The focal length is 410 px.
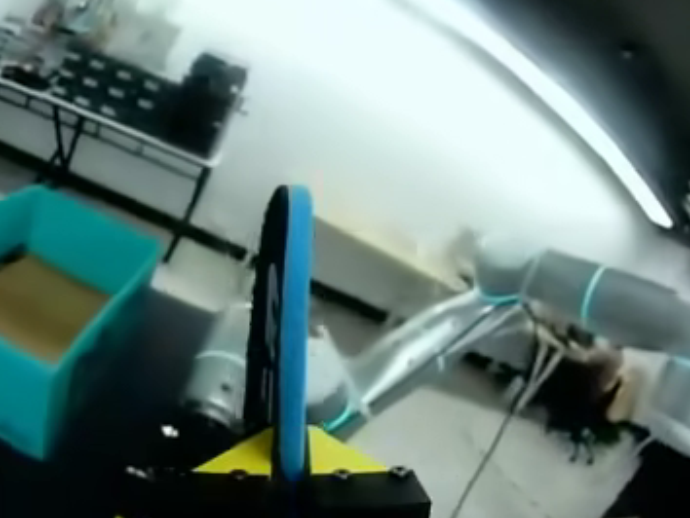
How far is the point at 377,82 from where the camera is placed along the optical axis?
2.914 metres

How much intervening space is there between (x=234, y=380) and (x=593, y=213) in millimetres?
4305

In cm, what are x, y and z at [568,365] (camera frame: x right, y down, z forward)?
(227.3, 102.8, 361.7)

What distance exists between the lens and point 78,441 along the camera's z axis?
1.306ft

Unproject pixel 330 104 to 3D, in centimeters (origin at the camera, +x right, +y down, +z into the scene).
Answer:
(-8.7, -114.6, 290.1)

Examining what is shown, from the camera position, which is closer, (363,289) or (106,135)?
(106,135)

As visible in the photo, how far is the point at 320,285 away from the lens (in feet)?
11.376

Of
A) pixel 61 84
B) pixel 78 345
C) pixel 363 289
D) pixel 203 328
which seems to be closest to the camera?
pixel 78 345

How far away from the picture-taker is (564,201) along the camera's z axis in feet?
11.806

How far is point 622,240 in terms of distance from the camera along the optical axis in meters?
3.940

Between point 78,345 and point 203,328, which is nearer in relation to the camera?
point 78,345

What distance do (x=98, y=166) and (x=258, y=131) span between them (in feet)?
4.258

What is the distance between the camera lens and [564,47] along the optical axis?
2753 mm

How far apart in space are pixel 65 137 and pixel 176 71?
104.3cm

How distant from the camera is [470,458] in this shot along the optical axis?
242.3 centimetres

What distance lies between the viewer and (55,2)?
2.155m

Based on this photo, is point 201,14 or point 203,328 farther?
point 201,14

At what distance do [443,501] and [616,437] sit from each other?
12.776 feet

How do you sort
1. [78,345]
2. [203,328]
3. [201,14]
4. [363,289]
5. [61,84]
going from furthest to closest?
[363,289] > [201,14] > [61,84] > [203,328] > [78,345]

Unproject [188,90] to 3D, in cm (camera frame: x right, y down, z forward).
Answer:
(-96.5, -108.4, 232.1)

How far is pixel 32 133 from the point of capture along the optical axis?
2515 millimetres

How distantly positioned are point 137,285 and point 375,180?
2.750 m

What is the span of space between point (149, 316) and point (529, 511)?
2.642 m
